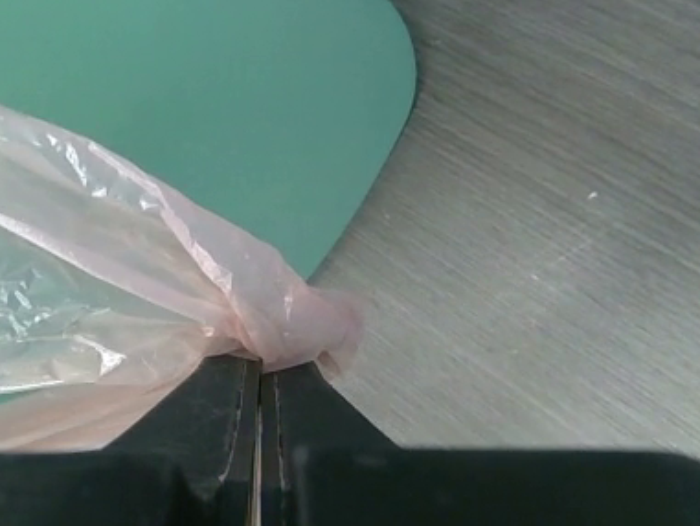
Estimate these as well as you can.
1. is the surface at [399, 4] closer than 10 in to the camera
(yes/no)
No.
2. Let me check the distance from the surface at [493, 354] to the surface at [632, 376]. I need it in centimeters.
That's roughly 5.7 cm.
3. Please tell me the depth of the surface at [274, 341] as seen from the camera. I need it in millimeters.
120 mm from the camera.
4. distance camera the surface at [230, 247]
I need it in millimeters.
The camera is 122 mm from the surface at [230, 247].
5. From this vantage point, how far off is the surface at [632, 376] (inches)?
It's 12.0 in away.
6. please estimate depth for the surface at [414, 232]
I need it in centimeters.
It's about 34.0 cm away.
